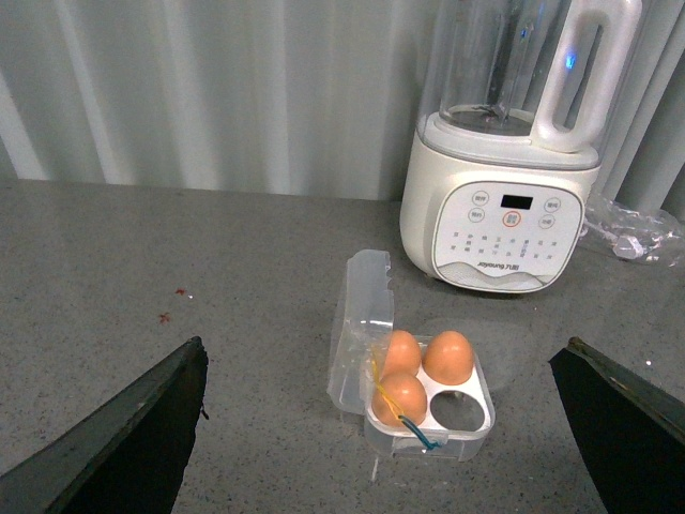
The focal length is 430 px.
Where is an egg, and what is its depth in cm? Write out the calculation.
Pixel: (447, 359)
Opposite edges: (448, 331), (448, 384)
Size in the image = 384 - 331 = 53 px
Real size ~ 4.5 cm
Distance from the camera = focal length * real size / size in the image = 430 * 4.5 / 53 = 36.5 cm
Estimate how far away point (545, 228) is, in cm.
44.3
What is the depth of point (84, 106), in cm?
66.7
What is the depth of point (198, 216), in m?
0.667
